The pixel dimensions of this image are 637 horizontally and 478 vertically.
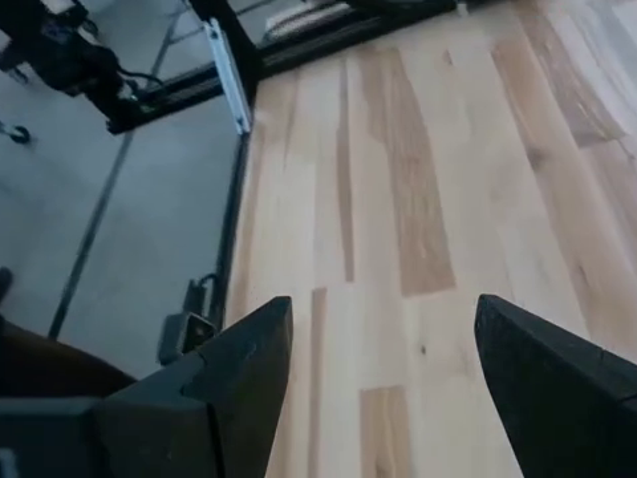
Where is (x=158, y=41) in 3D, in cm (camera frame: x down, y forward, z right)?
(-135.6, 302.3, -109.4)

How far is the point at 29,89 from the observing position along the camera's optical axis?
3.66m

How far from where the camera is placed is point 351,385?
0.35m

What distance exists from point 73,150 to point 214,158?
1.26 metres

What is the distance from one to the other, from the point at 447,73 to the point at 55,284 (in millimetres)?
2135

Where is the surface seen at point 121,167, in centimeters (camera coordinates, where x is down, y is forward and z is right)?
(-38.7, 241.1, -106.9)

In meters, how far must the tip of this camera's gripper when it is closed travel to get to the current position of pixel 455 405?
0.24

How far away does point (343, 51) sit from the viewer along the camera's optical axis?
616 millimetres

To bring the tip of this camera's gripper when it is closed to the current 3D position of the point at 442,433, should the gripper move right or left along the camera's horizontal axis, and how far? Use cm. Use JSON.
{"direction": "right", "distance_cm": 7.2}

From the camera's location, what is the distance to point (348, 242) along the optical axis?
1.413 ft

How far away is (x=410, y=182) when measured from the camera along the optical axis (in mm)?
437

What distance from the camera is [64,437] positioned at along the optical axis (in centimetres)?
3.7

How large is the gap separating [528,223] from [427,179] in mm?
110

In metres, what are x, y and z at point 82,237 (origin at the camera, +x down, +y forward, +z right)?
(-0.009, 2.199, -1.163)

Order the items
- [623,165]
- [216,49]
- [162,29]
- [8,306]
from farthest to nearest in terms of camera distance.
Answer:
[162,29]
[8,306]
[216,49]
[623,165]

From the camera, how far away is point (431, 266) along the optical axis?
377 millimetres

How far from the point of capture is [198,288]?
1.452ft

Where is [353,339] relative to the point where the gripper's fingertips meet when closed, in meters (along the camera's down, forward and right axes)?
(0.068, 0.264, 0.014)

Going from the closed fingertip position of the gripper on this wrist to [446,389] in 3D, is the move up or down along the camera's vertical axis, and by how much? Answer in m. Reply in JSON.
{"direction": "down", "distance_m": 0.095}

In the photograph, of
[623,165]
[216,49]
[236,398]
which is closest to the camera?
[236,398]

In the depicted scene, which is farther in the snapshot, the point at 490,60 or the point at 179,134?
the point at 179,134

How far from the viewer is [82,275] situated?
6.656ft

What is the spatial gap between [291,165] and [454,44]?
25.3cm

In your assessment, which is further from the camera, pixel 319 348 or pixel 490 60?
pixel 490 60

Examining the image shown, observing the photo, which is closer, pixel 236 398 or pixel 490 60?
pixel 236 398

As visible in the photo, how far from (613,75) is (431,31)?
0.780 feet

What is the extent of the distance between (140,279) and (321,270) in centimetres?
160.9
